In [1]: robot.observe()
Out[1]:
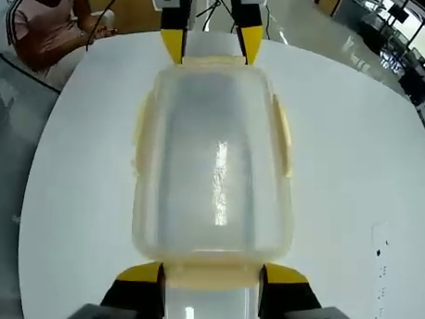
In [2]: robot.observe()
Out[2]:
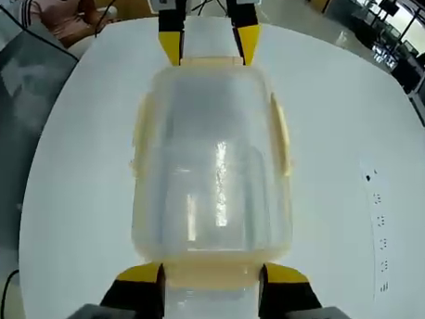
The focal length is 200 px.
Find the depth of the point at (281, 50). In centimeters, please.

41.4 cm

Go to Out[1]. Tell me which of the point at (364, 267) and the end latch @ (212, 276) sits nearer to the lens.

The end latch @ (212, 276)

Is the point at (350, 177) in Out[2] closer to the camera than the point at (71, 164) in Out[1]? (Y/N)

N

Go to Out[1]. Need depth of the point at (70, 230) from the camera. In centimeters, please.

19.2 cm

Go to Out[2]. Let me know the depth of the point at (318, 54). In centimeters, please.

44.5 cm

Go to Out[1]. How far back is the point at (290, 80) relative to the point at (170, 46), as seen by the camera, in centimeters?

19.1 cm

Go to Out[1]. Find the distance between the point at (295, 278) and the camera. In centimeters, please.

8.0 cm

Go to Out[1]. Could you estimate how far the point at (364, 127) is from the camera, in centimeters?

33.4 cm

